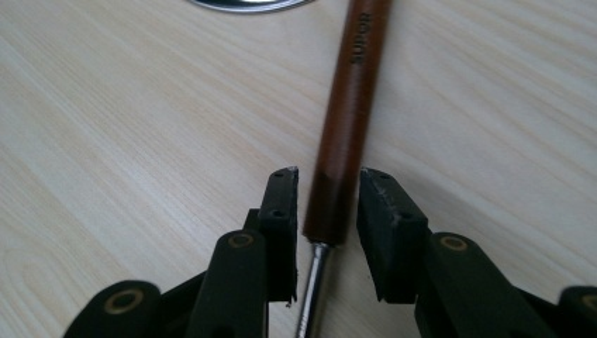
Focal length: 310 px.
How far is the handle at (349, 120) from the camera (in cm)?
12.5
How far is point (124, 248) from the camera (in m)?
0.144
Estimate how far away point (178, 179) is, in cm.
14.4
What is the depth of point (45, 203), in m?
0.155
